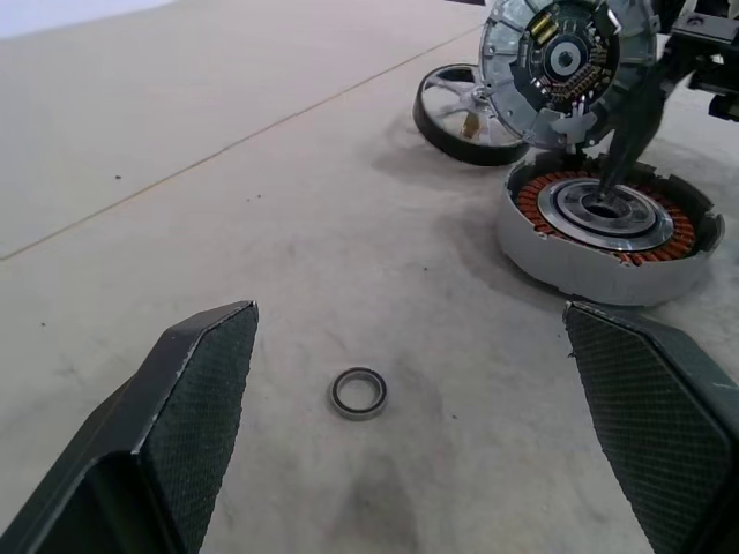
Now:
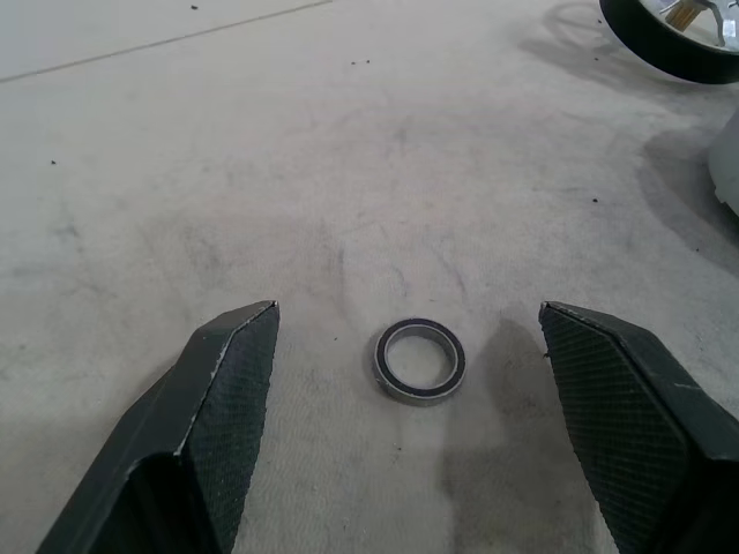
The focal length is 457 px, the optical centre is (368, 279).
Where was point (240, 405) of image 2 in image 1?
on the gripper
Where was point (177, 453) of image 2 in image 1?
on the gripper
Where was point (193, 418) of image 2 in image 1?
on the gripper
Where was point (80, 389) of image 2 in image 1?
hidden
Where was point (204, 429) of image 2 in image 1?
on the gripper
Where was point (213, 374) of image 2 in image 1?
on the gripper
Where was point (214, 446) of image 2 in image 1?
on the gripper
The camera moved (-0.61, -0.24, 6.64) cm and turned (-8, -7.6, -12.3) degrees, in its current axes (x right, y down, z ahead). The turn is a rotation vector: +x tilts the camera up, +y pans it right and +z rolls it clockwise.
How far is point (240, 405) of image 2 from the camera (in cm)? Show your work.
Match in image 1: it moves with the camera, so can't triangulate
Depth by eye ~ 8.1 cm
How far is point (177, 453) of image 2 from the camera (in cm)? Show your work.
Match in image 1: it moves with the camera, so can't triangulate
Depth by eye ~ 5.7 cm
